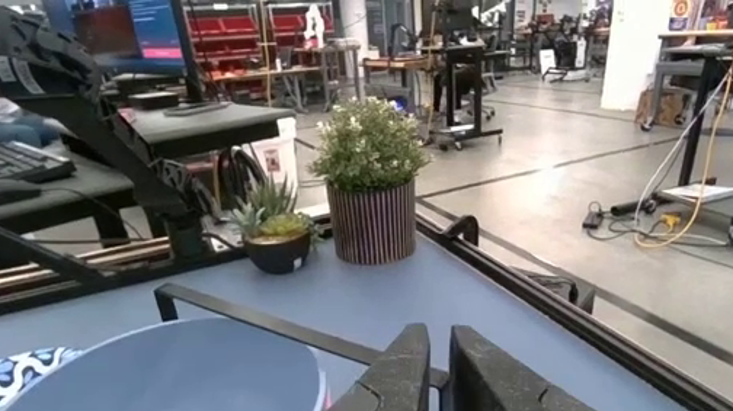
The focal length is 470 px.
the patterned bowl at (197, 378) left-right relation to gripper: Left
the patterned bowl ahead of fingertips along the approach axis: 0.14 meters
